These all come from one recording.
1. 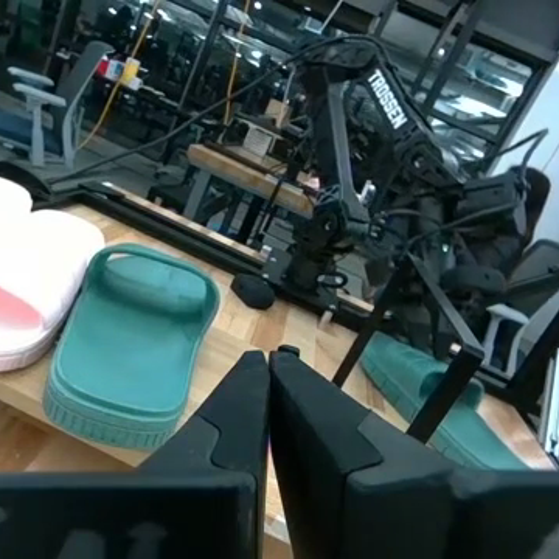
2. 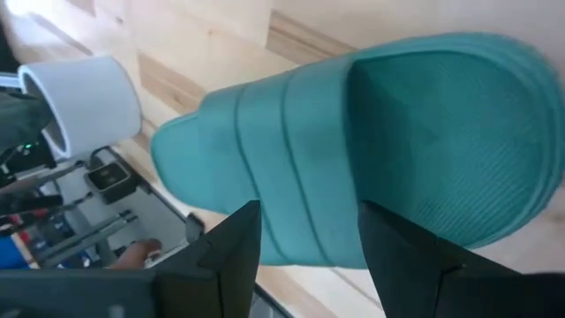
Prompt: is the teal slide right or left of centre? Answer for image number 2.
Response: Right

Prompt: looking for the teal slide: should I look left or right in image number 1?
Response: Left

